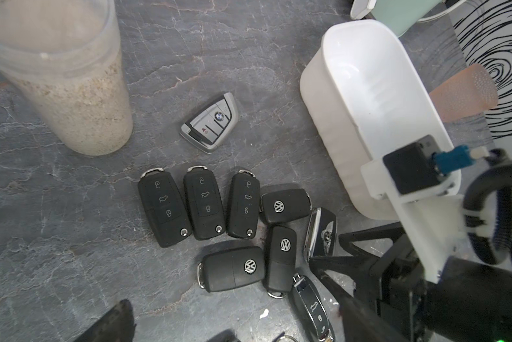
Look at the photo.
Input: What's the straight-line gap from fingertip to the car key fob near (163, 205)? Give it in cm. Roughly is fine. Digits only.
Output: 13
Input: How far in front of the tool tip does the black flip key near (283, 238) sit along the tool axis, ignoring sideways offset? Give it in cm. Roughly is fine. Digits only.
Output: 13
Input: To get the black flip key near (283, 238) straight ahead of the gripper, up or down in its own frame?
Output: down
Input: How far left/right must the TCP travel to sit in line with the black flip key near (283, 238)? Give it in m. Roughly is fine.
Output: right by 0.05
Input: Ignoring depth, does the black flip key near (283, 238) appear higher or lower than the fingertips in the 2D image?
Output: higher
